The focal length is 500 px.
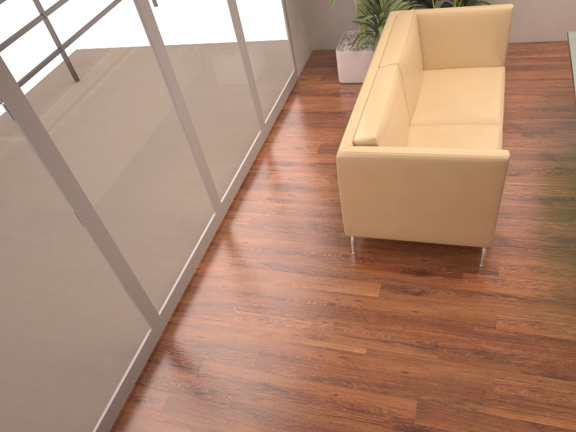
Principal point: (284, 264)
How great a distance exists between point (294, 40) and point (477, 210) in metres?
2.94

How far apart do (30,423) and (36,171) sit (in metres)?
1.08

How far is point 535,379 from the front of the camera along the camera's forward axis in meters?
2.46

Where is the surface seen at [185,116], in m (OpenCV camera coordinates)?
(-0.61, -0.91, 3.06)

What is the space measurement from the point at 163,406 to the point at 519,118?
3356 mm

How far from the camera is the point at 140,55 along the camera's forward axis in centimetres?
260

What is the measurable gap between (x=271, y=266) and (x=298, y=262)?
0.58 ft

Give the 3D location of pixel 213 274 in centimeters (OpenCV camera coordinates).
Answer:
(-48, 7, 334)

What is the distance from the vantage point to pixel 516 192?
3.34m

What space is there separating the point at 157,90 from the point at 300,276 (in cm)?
139

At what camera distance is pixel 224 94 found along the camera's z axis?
138 inches

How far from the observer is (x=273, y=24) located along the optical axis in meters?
4.21

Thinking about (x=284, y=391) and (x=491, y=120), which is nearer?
(x=284, y=391)

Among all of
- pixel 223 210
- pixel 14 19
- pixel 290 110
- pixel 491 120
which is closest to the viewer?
pixel 14 19

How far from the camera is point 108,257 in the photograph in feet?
8.24

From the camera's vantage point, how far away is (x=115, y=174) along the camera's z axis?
2511 mm

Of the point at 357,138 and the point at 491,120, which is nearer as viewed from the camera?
the point at 357,138

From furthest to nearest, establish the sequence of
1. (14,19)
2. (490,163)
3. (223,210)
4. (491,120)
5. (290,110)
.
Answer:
(290,110), (223,210), (491,120), (490,163), (14,19)

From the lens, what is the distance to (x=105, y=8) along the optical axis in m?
2.32

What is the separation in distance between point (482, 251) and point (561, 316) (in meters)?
0.54

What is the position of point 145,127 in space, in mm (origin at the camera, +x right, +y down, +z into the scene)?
(-756, -744, 2701)

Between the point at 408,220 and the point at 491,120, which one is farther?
the point at 491,120

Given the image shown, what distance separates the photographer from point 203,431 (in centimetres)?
259
